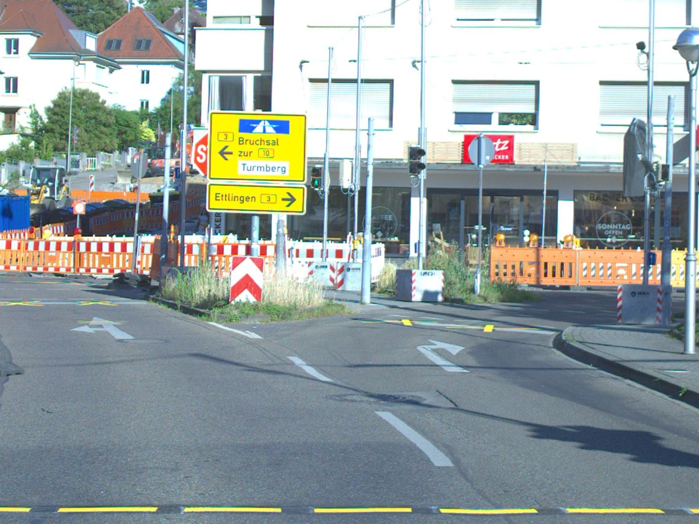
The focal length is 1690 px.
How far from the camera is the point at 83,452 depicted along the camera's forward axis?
11.2 meters

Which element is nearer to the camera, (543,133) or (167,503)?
(167,503)

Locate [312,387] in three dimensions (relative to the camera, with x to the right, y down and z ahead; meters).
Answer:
(-0.35, 1.18, 15.96)

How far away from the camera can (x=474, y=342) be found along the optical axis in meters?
22.4

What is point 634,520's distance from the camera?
901 centimetres

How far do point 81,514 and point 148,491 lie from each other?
870 millimetres

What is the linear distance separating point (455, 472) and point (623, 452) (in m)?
1.56

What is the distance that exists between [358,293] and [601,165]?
44.8 ft

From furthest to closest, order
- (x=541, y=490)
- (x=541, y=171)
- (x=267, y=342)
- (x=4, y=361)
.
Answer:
1. (x=541, y=171)
2. (x=267, y=342)
3. (x=4, y=361)
4. (x=541, y=490)

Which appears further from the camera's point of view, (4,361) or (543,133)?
(543,133)

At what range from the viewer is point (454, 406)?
48.1 feet

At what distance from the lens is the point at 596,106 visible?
4822cm

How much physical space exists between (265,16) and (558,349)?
100 feet

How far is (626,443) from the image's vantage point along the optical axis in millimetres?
12168

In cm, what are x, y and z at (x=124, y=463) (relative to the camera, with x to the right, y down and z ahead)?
(-143, 127, 1076)

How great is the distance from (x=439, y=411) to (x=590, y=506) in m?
4.86

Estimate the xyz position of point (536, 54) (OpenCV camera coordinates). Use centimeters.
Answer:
(535, -592, 4853)

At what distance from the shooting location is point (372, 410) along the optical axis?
46.4 feet

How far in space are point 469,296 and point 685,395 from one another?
17184 mm

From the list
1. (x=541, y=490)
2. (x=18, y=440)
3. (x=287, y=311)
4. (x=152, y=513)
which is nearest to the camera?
(x=152, y=513)

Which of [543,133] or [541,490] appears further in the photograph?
[543,133]

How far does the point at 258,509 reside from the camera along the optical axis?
921 cm

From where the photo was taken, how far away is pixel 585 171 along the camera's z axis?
46903 millimetres
